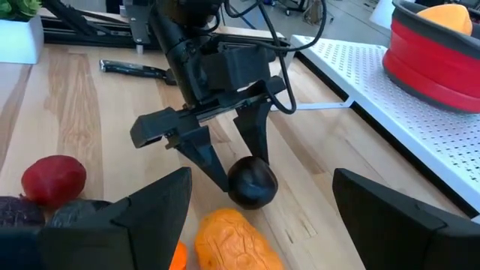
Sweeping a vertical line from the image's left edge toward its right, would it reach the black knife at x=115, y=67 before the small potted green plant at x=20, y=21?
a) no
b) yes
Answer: a) no
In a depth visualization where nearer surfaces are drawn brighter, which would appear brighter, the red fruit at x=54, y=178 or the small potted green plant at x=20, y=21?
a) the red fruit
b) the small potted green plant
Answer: a) the red fruit
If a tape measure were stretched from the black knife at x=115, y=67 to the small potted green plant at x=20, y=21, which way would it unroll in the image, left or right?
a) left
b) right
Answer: a) left
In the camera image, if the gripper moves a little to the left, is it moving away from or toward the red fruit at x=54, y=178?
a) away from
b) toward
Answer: b) toward
